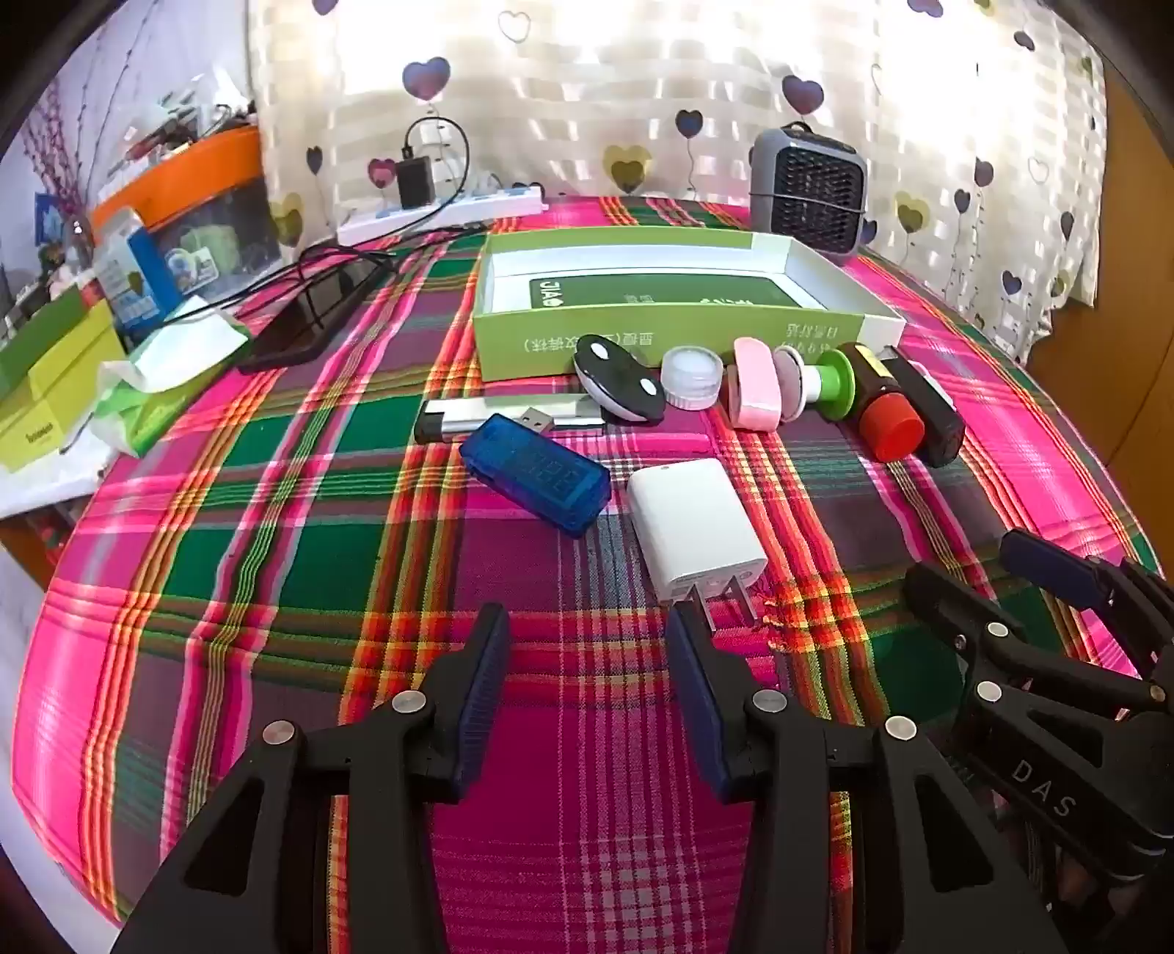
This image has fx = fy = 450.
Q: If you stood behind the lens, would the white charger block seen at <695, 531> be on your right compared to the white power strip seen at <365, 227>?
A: yes
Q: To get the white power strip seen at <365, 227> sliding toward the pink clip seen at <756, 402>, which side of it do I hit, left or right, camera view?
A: left
